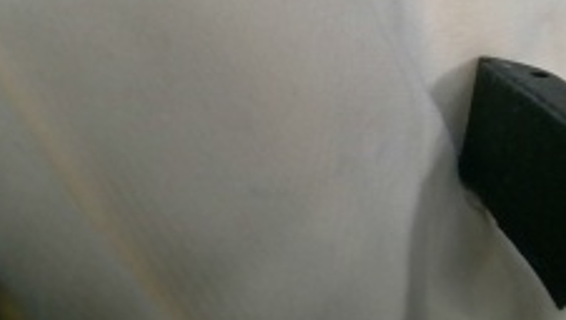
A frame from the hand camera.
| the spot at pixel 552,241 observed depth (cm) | 9 |
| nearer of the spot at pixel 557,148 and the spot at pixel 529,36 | spot at pixel 557,148 |
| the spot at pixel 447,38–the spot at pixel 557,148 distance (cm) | 4 |
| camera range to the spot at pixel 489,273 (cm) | 11 |
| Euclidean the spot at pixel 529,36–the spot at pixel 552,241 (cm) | 6 |
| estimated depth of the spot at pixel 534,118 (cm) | 9 |
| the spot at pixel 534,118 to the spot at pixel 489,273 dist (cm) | 4 |
